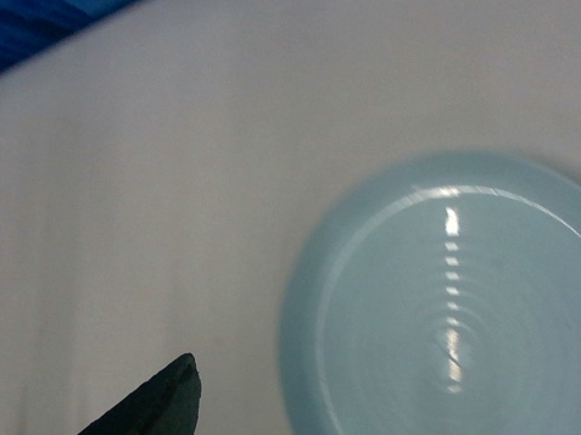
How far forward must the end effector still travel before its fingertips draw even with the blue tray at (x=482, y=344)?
~3.9 inches
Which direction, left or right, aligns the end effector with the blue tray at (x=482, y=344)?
right
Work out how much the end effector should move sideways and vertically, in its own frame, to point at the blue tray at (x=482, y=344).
right 1.8 inches / down 2.9 inches
